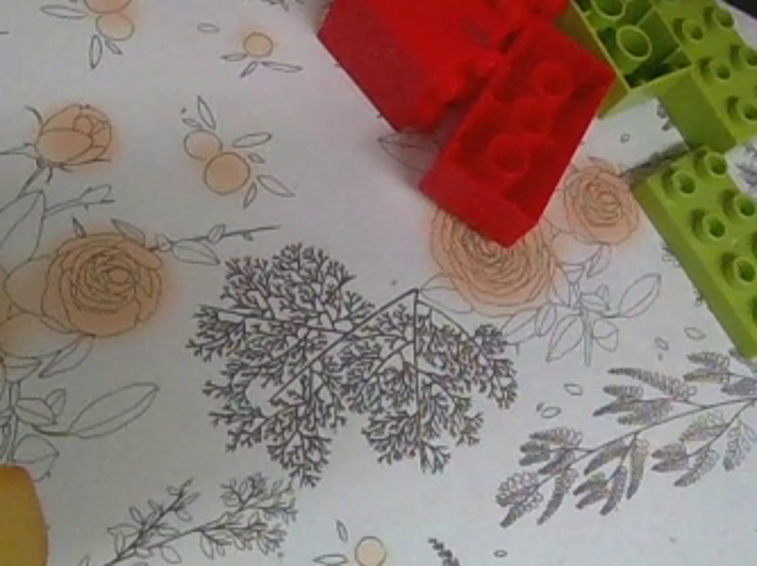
**Question:** If the green brick seen at (703, 217) were moved to the other side of the red plastic lego brick seen at (503, 164), which way would it travel in the picture, right or left?
**Answer:** Left.

**Question:** Which horizontal direction in the image must a gripper holding the green brick seen at (703, 217) go to deliver it to the red plastic lego brick seen at (503, 164), left or right?
**Answer:** Left.

**Question:** Would you need to subtract from the floral table cover seen at (57, 205)'s x-coordinate to reach the centre's x?
**Answer:** No.

